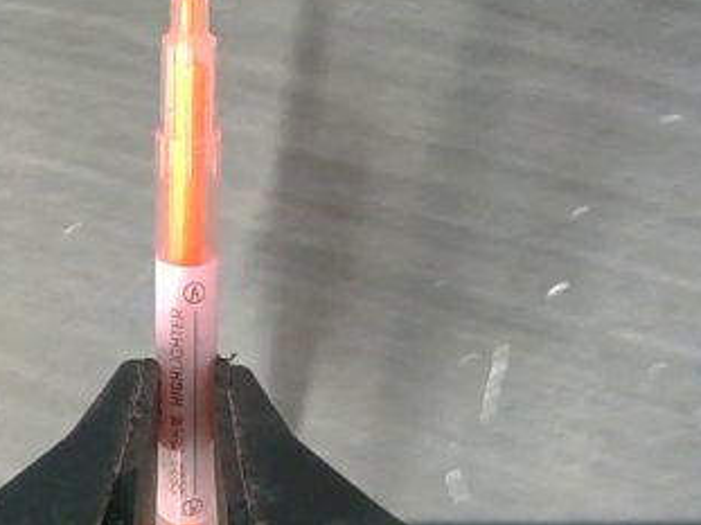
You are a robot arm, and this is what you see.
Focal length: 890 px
### What is the Euclidean distance between the table at x=657, y=57 and the orange pen at x=183, y=237? Use m. Format: JSON
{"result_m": 0.11}

### Camera distance of point x=370, y=278? Use m. Format: JSON
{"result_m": 0.21}

### What's the camera depth reading for the table at x=657, y=57? Use m. Format: JSON
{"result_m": 0.19}

### What's the depth of the orange pen at x=183, y=237 in this frame? Use m. Format: JSON
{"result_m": 0.13}

